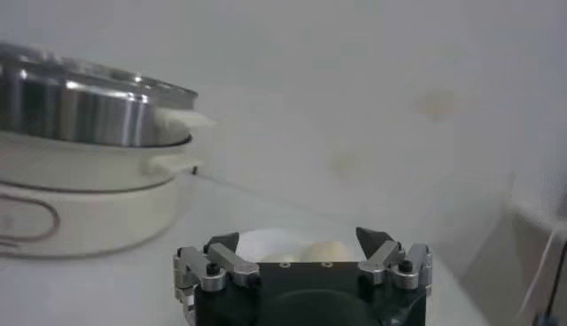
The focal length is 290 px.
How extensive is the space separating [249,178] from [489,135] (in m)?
0.549

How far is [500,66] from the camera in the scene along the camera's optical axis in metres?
0.611

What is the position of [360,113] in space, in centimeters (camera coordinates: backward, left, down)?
(-66.4, -16.9, -12.4)

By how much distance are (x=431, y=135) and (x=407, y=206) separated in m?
0.171

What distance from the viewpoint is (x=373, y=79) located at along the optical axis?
25.64 inches

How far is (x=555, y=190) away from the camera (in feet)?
2.040

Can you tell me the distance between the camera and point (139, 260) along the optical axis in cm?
35.9

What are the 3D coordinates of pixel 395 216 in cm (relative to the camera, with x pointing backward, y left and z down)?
(-67.8, -25.5, 11.2)

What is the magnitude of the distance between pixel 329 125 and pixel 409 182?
0.225 m

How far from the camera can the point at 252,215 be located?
625mm

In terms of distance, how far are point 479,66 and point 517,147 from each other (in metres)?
0.192

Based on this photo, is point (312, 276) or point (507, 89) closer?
point (312, 276)

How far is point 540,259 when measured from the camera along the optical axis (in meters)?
0.639

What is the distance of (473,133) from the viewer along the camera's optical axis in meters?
0.633

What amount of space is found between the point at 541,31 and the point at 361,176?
46.7 cm

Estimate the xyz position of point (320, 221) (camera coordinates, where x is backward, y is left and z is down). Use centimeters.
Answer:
(-70.2, -8.3, 12.8)

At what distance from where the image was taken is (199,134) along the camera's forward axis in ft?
2.379

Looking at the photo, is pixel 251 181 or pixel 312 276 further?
pixel 251 181

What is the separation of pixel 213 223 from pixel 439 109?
53.4 centimetres

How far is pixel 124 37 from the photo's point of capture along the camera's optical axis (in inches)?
28.62

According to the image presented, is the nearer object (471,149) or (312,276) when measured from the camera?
(312,276)
